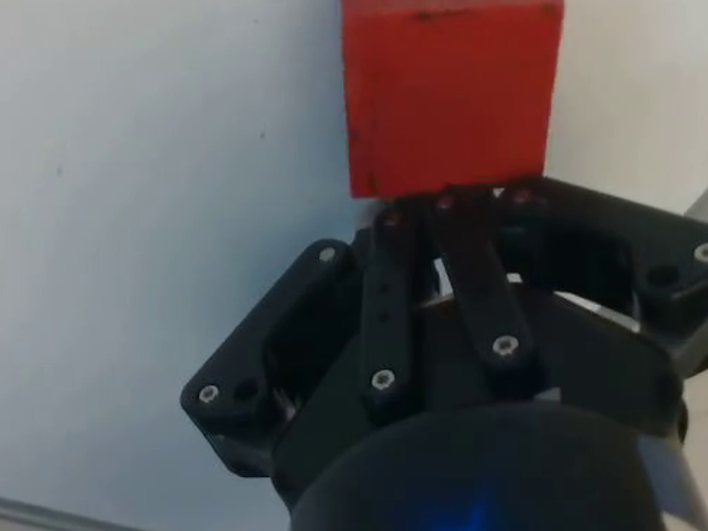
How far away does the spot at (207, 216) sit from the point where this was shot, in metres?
I'd say 0.30m.
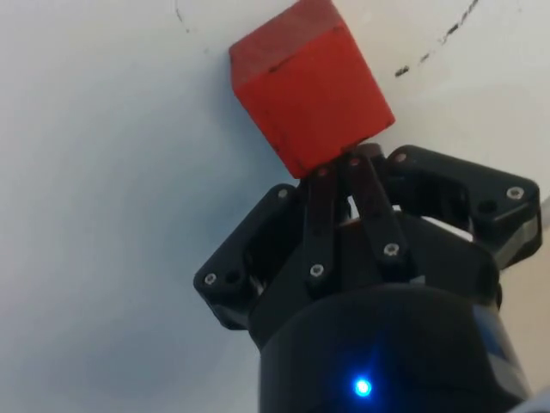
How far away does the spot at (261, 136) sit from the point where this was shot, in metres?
I'd say 0.28m.
